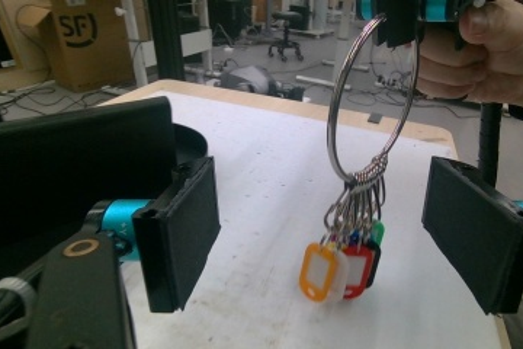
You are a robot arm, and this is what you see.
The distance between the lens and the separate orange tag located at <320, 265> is 19.8 centimeters.
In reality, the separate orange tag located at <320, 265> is 2.1 centimeters wide.
